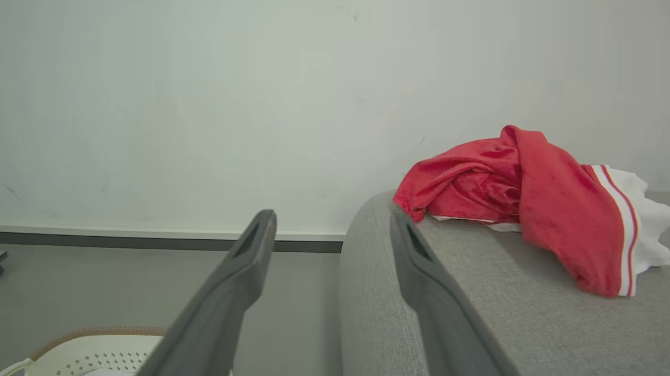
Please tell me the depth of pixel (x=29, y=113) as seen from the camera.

64.4 centimeters.

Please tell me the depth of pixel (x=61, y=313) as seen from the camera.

61.5 centimeters.

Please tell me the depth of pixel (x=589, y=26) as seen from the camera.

58.5 centimeters.

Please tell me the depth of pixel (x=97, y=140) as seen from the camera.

67.9 centimeters.

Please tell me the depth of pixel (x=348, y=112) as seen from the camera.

66.5 centimeters.

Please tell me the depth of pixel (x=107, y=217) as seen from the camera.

77.5 centimeters.

